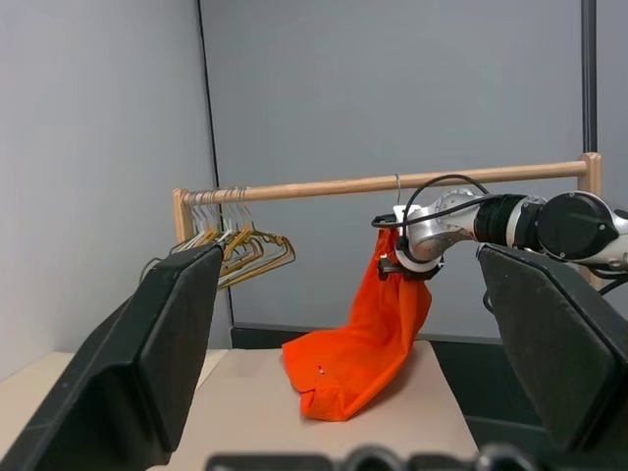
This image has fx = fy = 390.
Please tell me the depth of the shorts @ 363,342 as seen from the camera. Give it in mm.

677 mm

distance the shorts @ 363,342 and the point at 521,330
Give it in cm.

61.4 cm

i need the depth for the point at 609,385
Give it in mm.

63 mm

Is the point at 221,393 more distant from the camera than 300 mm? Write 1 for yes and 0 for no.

1

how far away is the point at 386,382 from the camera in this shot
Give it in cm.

53.7 cm

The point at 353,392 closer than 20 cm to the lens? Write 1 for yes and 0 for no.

0

